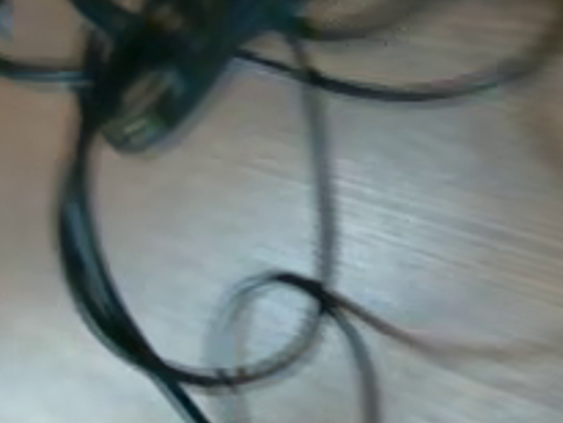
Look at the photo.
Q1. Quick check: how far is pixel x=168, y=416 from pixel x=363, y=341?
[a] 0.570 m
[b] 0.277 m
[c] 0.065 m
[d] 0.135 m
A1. d

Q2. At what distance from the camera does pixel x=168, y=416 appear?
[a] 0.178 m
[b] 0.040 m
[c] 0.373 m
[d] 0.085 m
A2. c

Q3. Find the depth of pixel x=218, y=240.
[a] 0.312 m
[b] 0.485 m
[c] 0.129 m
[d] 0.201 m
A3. a

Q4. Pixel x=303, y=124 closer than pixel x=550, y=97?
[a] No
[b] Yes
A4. a

